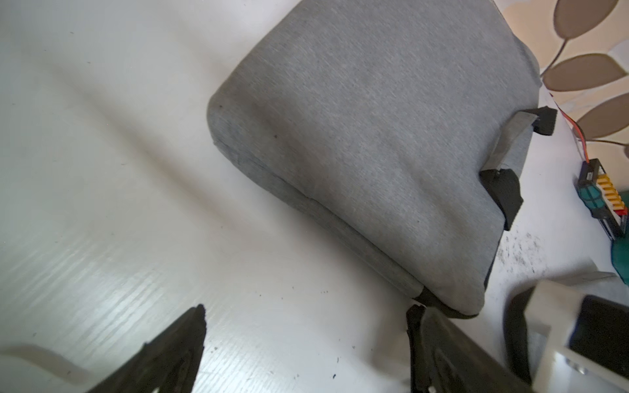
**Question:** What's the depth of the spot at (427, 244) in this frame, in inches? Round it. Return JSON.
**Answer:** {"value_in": 8}

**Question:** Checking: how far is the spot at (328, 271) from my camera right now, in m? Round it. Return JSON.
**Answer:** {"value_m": 0.20}

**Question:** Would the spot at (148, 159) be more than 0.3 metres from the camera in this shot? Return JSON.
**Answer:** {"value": false}

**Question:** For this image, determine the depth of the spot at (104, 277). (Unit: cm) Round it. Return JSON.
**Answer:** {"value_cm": 14}

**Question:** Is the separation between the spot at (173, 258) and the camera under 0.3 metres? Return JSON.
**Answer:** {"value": true}

